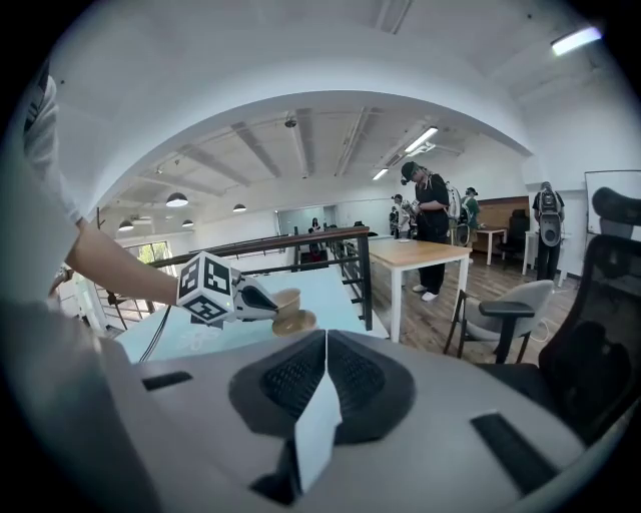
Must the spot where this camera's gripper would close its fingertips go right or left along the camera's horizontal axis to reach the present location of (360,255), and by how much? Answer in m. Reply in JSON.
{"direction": "right", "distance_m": 0.271}

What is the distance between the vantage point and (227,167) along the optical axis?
416.0 centimetres

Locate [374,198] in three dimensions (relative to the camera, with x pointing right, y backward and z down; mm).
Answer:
(1764, -5448, -2188)

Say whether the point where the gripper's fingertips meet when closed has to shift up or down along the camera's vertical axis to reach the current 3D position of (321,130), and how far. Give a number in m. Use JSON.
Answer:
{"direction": "up", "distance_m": 3.209}

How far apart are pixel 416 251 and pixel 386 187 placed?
5.151 meters

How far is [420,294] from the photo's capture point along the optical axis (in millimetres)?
1909

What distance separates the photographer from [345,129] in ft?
10.419

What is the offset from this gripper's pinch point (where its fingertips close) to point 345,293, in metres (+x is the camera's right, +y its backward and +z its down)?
(0.081, -0.521, 0.101)

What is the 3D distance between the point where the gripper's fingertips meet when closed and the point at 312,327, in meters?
0.296

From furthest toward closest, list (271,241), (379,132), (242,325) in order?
(379,132)
(271,241)
(242,325)

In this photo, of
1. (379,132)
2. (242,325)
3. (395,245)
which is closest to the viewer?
(242,325)

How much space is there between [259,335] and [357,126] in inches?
157.03

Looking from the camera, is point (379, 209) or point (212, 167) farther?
point (379, 209)

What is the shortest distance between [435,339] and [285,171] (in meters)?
6.211

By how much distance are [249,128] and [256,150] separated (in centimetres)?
93.2

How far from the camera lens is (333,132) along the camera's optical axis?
330.5 centimetres

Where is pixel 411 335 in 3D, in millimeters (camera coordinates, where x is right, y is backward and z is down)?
(773, -1218, 728)

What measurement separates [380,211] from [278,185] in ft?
12.940

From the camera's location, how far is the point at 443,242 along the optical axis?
1587mm

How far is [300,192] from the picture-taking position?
5359mm

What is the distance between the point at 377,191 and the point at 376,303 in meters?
4.826

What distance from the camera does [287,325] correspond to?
1.220 feet

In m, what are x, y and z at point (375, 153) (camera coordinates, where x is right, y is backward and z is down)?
(1.562, -4.345, -3.382)

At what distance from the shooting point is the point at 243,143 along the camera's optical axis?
306.0cm

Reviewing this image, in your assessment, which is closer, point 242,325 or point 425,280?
point 242,325

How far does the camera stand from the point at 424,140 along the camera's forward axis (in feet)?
8.267

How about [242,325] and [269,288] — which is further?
[269,288]
